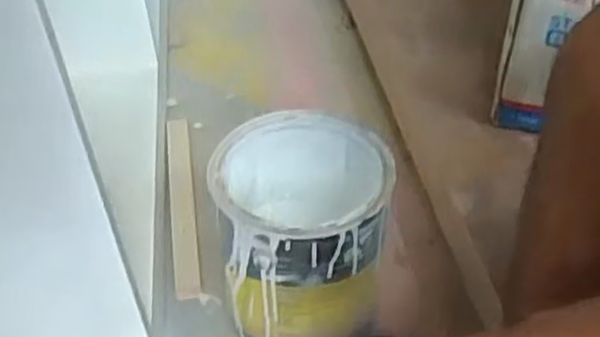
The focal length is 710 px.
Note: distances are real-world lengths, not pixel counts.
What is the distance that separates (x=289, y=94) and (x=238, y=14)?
0.160m

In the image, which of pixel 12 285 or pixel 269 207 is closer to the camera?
pixel 12 285

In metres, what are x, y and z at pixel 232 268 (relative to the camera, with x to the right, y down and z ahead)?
(-0.060, 0.090, 0.631)

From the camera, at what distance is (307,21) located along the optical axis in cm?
120.9

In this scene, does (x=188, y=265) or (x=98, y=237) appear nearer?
(x=98, y=237)

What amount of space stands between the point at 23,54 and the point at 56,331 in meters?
0.247

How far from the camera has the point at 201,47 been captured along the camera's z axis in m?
1.194

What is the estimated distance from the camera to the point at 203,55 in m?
1.202

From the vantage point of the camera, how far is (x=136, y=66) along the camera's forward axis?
0.974 meters

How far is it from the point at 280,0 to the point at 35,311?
0.793 metres

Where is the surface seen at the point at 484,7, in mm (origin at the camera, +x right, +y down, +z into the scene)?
(259, -224, 1022)

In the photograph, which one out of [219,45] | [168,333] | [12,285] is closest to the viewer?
[12,285]

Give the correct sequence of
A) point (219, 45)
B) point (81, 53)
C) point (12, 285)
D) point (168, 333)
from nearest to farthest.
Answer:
point (12, 285) → point (168, 333) → point (81, 53) → point (219, 45)

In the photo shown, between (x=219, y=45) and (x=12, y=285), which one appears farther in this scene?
(x=219, y=45)

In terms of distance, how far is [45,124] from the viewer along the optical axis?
0.528 metres

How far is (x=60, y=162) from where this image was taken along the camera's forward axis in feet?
1.799

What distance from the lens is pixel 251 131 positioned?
680 mm

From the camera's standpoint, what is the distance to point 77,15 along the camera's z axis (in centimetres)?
91.0

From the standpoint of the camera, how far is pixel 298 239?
1.875 feet

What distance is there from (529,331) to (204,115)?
69.1cm

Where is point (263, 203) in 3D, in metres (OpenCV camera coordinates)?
(-0.040, 0.039, 0.764)

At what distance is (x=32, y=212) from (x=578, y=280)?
16.45 inches

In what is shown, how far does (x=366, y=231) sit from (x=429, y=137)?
0.246 meters
